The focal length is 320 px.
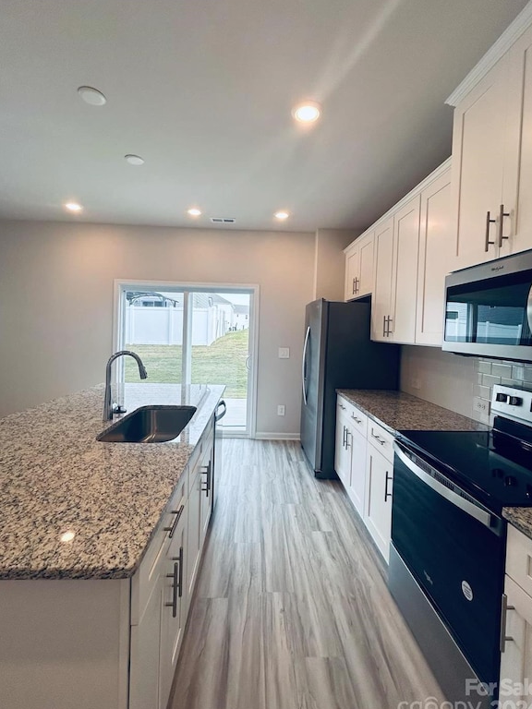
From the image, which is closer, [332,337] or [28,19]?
[28,19]

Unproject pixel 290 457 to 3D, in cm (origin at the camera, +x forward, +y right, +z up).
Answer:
(370, 27, -114)

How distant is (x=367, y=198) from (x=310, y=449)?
2.53m

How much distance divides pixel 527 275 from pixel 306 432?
277 centimetres

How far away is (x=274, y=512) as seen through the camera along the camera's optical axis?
8.44 feet

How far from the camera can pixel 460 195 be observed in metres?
1.58

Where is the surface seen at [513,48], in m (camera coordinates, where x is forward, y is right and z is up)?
(1.20, 0.96, 1.19)

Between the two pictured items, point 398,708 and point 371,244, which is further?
point 371,244

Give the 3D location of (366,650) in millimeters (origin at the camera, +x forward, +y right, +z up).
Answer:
(1510, 446, -1311)

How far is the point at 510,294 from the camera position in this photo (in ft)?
4.10

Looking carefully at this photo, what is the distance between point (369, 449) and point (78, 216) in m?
4.07

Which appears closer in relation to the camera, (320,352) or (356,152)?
(356,152)

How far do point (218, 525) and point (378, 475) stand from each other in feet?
3.90

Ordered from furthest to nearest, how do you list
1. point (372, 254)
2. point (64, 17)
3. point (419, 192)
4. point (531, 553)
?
point (372, 254) → point (419, 192) → point (64, 17) → point (531, 553)

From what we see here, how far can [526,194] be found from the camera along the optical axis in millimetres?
1186

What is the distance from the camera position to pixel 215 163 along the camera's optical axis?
96.7 inches

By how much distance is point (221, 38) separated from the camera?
135 cm

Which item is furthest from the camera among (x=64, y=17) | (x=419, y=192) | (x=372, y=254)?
(x=372, y=254)

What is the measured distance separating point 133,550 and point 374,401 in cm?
212

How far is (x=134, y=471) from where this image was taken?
1.15 metres

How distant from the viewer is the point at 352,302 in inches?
127

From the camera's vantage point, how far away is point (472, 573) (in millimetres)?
1144

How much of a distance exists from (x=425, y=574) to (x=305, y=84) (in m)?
2.39
